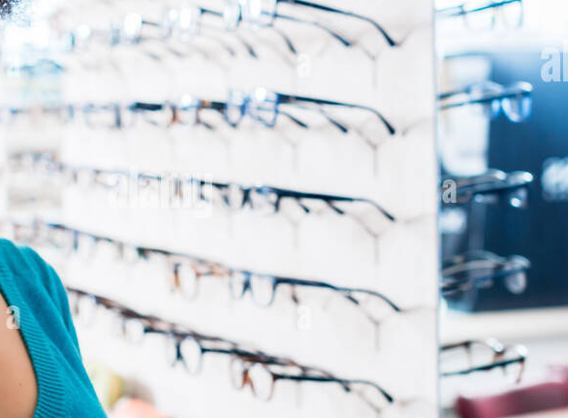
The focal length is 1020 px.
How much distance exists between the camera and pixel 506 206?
1.16 meters

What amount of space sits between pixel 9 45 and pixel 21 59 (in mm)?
39

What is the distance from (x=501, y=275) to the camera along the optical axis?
3.83 ft

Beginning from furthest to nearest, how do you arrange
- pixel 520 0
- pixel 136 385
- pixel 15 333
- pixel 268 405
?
1. pixel 136 385
2. pixel 268 405
3. pixel 520 0
4. pixel 15 333

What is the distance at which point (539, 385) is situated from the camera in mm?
1741

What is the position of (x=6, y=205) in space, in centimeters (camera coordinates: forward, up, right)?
(193, 1, -53)

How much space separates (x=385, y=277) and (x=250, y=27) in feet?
1.30

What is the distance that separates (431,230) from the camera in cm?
107

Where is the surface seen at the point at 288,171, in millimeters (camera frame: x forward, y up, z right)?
(1267, 46, 4)

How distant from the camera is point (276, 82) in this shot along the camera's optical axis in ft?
4.23

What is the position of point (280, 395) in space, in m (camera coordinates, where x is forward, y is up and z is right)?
(1.29, -0.23, 0.00)

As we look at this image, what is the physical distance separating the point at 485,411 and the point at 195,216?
48 centimetres

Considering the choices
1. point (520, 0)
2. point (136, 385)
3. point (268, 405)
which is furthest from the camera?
point (136, 385)

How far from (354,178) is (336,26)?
6.8 inches

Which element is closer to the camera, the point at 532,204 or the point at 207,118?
the point at 532,204

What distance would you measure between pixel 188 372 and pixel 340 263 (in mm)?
390

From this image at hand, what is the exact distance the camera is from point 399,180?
3.61ft

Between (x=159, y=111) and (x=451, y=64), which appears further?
(x=159, y=111)

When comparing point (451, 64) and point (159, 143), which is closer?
point (451, 64)

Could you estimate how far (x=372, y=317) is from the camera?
44.8 inches

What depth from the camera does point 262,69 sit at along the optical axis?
132cm

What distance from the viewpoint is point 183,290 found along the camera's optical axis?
1488 millimetres

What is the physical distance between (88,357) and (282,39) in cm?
74
